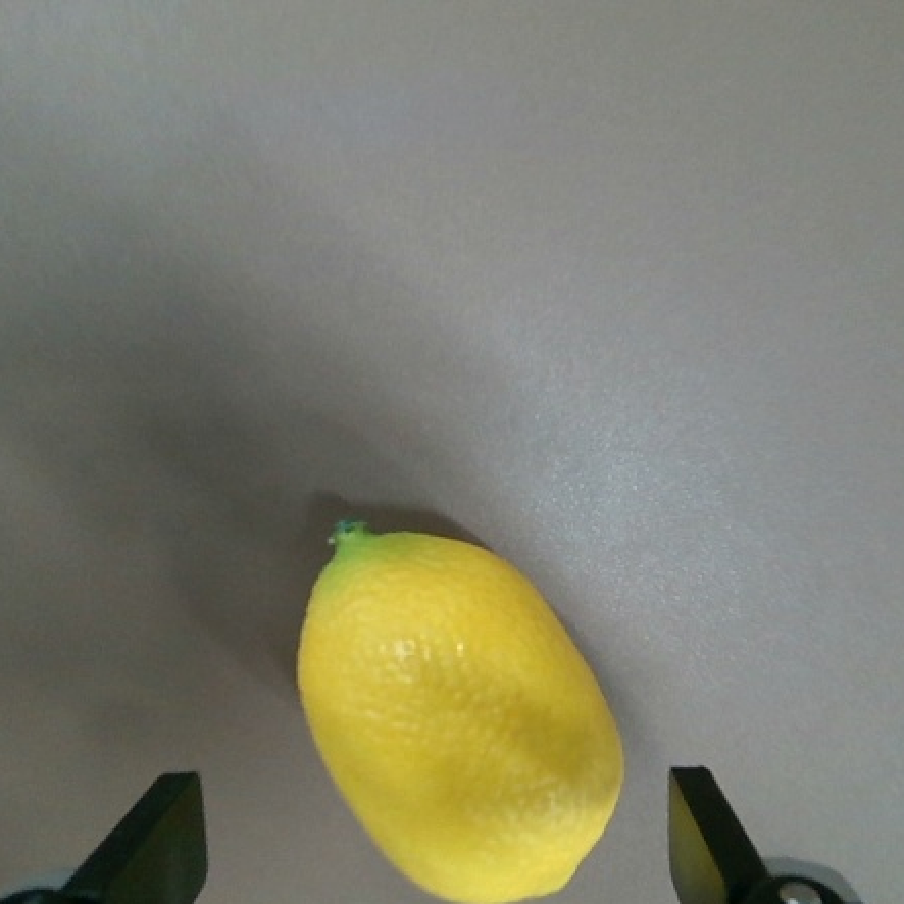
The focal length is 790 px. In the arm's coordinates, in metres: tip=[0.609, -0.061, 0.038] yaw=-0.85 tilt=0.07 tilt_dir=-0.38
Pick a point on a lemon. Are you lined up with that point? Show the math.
Lemon: pixel (456, 715)
Where the gripper would land: (438, 780)
Offset right in the image ≈ 0.003 m
Offset up in the image ≈ 0.017 m
Image right, in the arm's axes = (cos(yaw), sin(yaw)) = (cos(-0.85), sin(-0.85)) = (0.660, -0.751)
Image up, in the arm's axes = (-sin(yaw), cos(yaw)) = (0.751, 0.660)
Move = offset right × image right + offset up × image up = 0.003 × (0.660, -0.751) + 0.017 × (0.751, 0.660) = (0.015, 0.009) m
New position = tip + move = (0.609, -0.061) + (0.015, 0.009) = (0.624, -0.052) m
Length of the move = √(0.015² + 0.009²) = 0.017 m
Lined up (within 0.02 m)? 0.017 < 0.02, so yes
